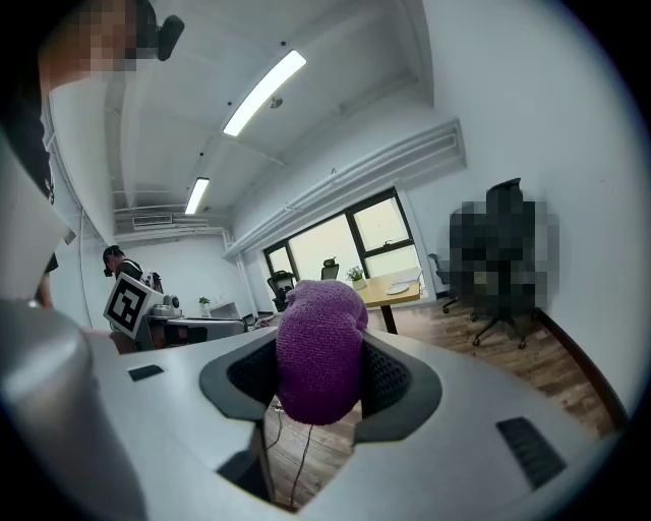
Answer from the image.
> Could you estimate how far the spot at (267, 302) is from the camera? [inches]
Somewhere near 154.1 inches.
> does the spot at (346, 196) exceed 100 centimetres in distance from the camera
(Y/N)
Y
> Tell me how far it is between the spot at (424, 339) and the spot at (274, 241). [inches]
131.1 inches
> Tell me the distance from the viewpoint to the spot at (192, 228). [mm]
Around 3201 millimetres.
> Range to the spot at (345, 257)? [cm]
290.1 centimetres from the camera.
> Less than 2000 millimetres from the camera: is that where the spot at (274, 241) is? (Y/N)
N
